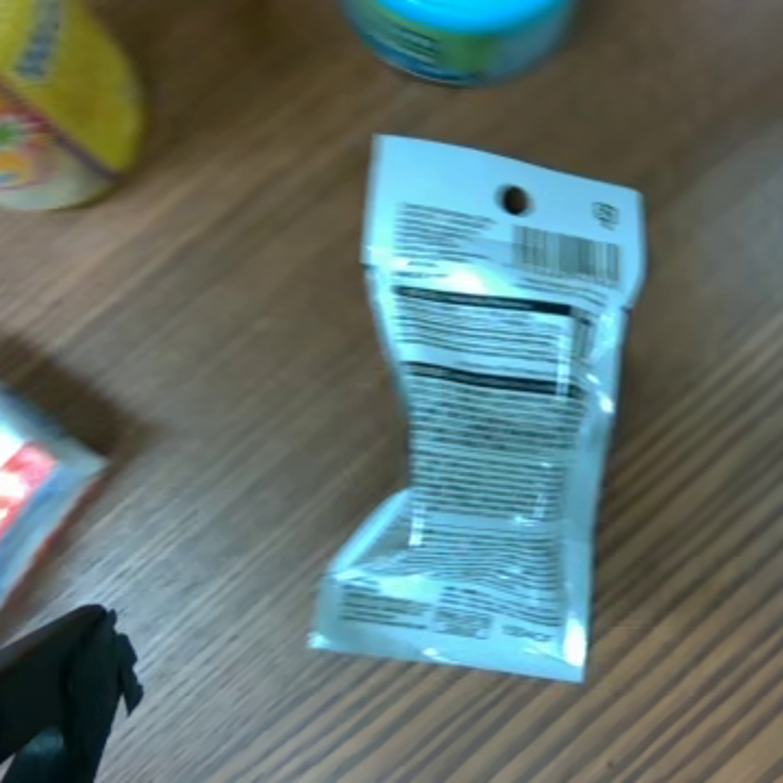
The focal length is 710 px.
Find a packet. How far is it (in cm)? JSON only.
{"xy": [503, 238], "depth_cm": 19.3}
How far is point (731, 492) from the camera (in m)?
0.214
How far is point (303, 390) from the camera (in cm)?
20.3
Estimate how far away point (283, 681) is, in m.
0.200
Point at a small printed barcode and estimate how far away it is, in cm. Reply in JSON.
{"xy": [551, 253], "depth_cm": 19.5}
